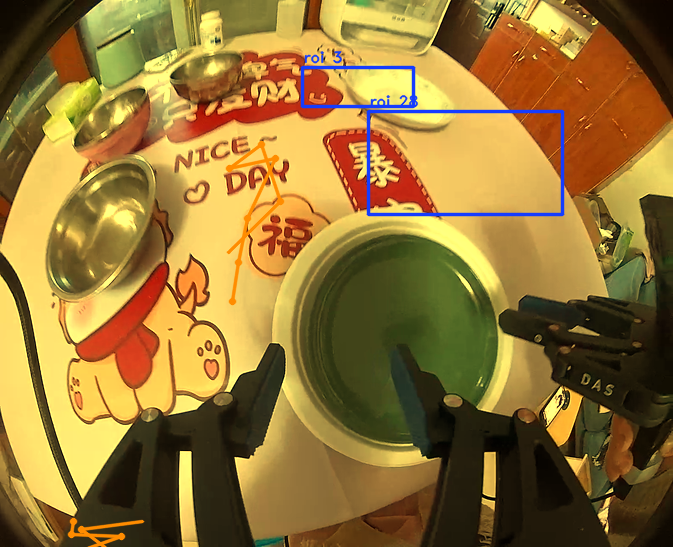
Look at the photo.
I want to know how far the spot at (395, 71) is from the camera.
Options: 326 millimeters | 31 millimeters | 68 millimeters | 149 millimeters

326 millimeters

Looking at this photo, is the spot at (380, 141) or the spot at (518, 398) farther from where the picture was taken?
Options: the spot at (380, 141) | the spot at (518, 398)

the spot at (380, 141)

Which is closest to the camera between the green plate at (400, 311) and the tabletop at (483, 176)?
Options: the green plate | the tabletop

the green plate

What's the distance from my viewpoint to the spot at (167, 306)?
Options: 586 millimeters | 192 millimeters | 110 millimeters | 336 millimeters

192 millimeters

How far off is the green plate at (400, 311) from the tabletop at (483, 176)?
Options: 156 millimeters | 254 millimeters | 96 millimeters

254 millimeters

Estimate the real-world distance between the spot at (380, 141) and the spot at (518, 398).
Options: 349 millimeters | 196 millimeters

349 millimeters

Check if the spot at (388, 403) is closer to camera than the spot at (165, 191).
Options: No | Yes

Yes

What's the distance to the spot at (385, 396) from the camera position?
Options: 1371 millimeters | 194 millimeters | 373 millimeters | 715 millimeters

194 millimeters

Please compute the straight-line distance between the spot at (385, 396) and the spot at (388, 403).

7 millimeters.

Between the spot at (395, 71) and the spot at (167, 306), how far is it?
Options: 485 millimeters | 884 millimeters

485 millimeters

